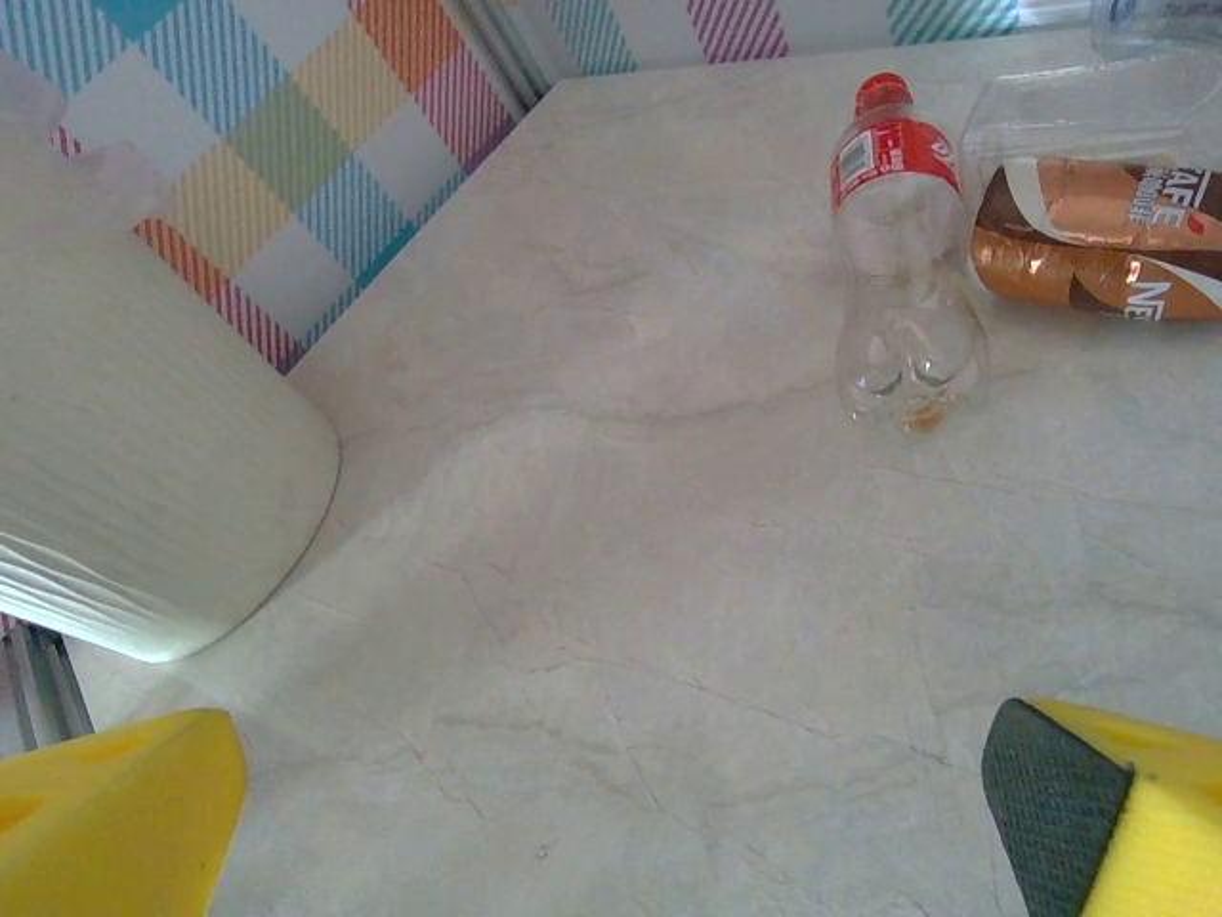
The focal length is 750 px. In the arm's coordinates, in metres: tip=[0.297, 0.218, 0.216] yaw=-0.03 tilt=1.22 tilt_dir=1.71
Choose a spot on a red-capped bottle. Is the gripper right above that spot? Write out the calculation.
Red-capped bottle: pixel (902, 268)
Spot straight below the gripper: below the image
Offset right in the image ~ 0.075 m
Offset up in the image ~ 0.248 m
Image right, in the arm's axes = (cos(yaw), sin(yaw)) = (cos(-0.03), sin(-0.03)) = (1.000, -0.030)
Image up, in the arm's axes = (-sin(yaw), cos(yaw)) = (0.030, 1.000)
Move = offset right * image right + offset up * image up = 0.075 * (1.000, -0.030) + 0.248 * (0.030, 1.000) = (0.082, 0.246) m
New position = tip + move = (0.297, 0.218) + (0.082, 0.246) = (0.379, 0.464) m
Distance to move = sqrt(0.082**2 + 0.246**2) = 0.259 m
Lined up (within 0.02 m)? 0.259 >= 0.02, so no
